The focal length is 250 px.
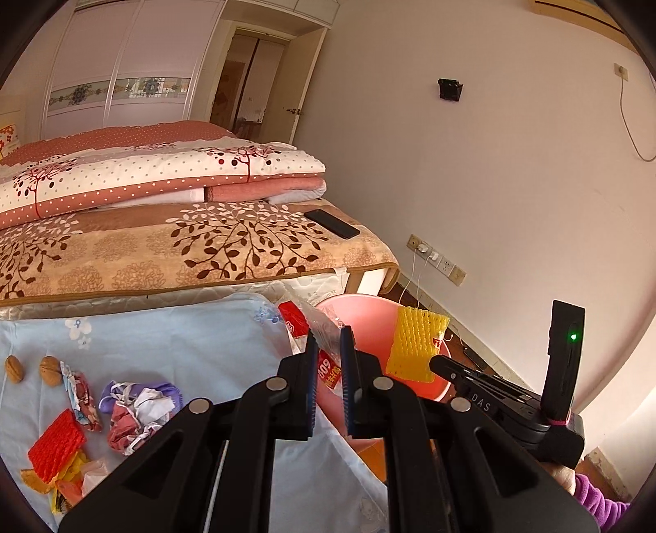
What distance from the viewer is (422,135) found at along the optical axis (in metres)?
1.304

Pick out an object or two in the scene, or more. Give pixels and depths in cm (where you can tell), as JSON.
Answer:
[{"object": "bin", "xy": [365, 315], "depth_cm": 42.5}, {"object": "red foam net", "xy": [57, 445]}, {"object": "light blue cloth", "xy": [184, 340], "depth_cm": 27.7}, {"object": "black phone", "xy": [332, 223], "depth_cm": 67.8}]

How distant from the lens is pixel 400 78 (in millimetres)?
1319

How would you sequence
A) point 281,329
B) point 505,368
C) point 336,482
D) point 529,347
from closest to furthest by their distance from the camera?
point 336,482 → point 281,329 → point 529,347 → point 505,368

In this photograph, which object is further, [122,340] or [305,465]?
[122,340]

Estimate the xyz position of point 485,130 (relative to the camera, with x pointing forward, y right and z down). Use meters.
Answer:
(0.992, 0.826, -0.735)

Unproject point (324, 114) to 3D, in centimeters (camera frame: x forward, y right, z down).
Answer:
(201.3, -3.8, -143.6)

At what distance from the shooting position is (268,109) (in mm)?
2782

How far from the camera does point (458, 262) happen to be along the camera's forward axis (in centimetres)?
124.7

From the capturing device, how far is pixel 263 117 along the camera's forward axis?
2.907 metres

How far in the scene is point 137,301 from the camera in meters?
0.371

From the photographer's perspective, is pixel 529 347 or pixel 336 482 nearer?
pixel 336 482

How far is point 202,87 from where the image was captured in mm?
1959

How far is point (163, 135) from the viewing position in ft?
3.358

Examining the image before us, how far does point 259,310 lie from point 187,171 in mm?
403

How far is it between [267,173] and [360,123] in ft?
4.701

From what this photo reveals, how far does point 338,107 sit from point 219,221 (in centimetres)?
189.0

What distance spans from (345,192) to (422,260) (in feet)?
2.821
